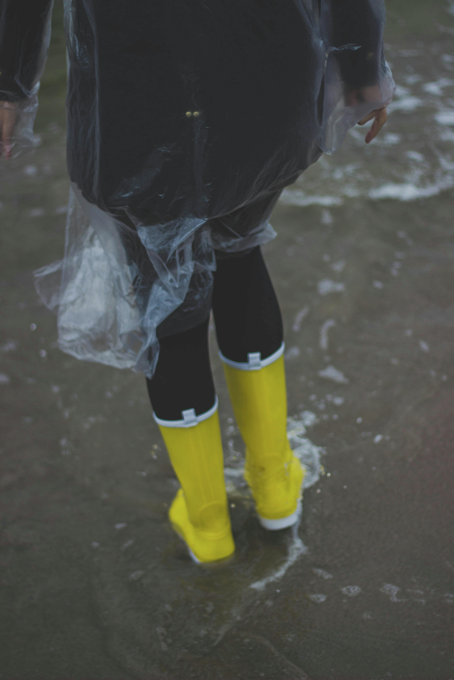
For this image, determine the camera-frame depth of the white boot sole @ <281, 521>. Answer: Its depth is about 1.72m.
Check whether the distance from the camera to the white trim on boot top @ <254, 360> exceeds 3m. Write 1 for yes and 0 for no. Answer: 0
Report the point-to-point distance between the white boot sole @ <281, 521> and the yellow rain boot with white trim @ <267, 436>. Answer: Roughly 0.19m.
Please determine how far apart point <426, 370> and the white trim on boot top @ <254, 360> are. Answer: My estimate is 0.64m.
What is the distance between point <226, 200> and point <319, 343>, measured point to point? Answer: Estimated: 0.95m.
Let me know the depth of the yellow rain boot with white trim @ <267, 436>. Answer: About 1.67m.
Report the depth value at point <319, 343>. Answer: I'd say 2.24m.
